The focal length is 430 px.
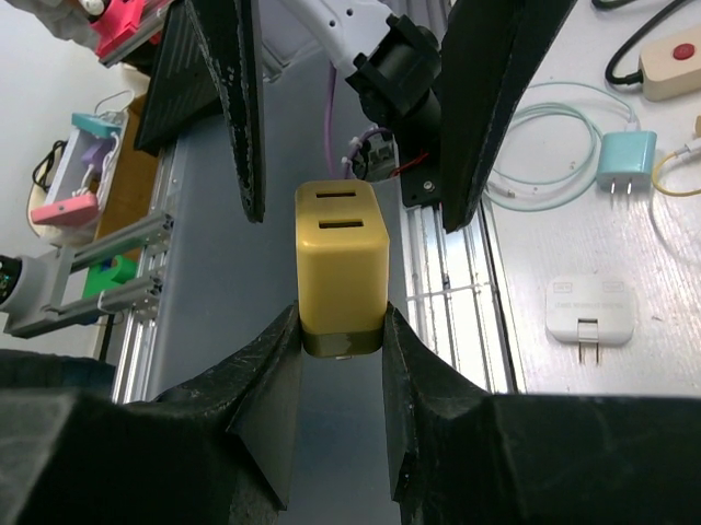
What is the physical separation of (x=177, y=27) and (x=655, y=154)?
102.3 centimetres

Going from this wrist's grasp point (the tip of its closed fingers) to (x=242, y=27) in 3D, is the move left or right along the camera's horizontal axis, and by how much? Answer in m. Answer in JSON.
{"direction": "left", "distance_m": 0.021}

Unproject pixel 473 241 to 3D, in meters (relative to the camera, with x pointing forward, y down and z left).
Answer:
(0.444, -0.020, -0.118)

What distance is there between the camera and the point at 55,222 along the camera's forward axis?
1039mm

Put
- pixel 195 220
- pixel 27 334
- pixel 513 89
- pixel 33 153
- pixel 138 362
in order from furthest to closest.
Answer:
pixel 33 153 > pixel 27 334 > pixel 195 220 > pixel 138 362 > pixel 513 89

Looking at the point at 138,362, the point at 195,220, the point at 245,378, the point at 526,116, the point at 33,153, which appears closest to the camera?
the point at 245,378

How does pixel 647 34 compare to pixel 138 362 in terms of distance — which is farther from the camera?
pixel 138 362

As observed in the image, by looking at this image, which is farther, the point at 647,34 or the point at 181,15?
the point at 181,15

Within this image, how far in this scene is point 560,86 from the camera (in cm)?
46.3

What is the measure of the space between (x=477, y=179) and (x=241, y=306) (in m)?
0.507

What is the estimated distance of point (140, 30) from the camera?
1.130 m

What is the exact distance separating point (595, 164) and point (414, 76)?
0.194m

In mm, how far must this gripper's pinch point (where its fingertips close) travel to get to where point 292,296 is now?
400

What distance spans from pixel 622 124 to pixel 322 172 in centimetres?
35.8

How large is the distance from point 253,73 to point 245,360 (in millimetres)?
67

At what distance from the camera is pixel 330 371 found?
0.332 feet

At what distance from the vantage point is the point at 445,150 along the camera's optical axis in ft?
0.445

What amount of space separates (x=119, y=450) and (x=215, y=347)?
587mm

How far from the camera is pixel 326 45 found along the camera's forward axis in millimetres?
399

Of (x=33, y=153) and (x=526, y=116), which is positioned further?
(x=33, y=153)

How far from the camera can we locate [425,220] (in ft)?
1.586

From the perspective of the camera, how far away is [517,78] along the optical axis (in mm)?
107

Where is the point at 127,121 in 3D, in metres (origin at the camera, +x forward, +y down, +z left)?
(1.133, -0.368, 0.614)

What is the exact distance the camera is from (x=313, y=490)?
7.3 centimetres

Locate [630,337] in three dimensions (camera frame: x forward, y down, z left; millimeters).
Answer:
(341, 62, -217)

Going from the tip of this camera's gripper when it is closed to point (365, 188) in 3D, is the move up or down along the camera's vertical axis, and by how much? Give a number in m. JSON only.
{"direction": "up", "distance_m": 0.042}

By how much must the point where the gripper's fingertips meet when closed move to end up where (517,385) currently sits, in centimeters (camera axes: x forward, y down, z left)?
(22.6, 9.1, -14.4)
